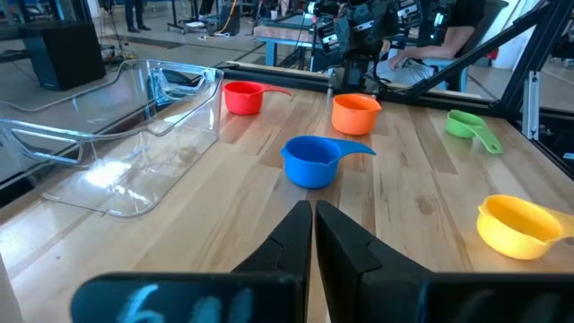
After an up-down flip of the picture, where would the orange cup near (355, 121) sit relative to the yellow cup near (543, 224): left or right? left
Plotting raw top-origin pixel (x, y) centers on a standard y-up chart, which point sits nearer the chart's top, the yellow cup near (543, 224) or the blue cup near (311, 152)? the yellow cup
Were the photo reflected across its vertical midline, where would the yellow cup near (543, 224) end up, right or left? left
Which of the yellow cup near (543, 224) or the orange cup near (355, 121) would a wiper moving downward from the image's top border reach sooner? the orange cup
